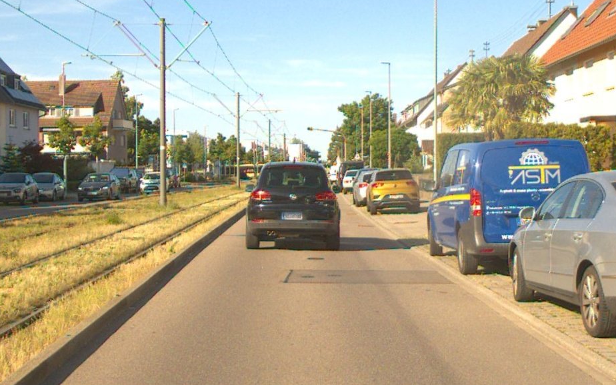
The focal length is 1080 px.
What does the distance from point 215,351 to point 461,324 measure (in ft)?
9.51

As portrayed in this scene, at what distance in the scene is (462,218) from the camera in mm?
15974

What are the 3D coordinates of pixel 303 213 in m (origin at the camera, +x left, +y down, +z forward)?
(0.09, 0.36, 20.04)

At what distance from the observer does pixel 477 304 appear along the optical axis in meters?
12.3

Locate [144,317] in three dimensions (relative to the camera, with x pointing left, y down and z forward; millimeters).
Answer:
(1692, 1226, 11163)

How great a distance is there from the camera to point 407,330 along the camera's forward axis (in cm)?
1042

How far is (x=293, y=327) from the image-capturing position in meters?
10.5

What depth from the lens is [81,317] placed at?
11.0m

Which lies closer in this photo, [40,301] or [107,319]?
[107,319]

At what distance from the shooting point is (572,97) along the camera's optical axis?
1860 inches

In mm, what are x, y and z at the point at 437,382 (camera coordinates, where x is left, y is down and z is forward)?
(-935, 1306, 7800)

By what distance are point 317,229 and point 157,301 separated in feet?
26.1

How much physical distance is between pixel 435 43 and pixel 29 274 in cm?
3330

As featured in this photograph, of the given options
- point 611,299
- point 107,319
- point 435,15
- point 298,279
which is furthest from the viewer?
point 435,15

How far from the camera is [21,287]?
13.5 metres

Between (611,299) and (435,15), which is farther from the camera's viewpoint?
(435,15)

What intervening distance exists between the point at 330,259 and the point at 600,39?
25.5 m

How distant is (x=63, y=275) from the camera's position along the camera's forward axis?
1493 cm

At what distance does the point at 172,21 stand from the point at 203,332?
1323 inches

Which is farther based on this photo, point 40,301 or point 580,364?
point 40,301

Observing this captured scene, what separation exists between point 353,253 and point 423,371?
11468mm

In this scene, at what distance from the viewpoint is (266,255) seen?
19316 mm

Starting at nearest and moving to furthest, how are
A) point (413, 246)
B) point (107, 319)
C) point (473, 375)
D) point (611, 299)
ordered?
1. point (473, 375)
2. point (611, 299)
3. point (107, 319)
4. point (413, 246)
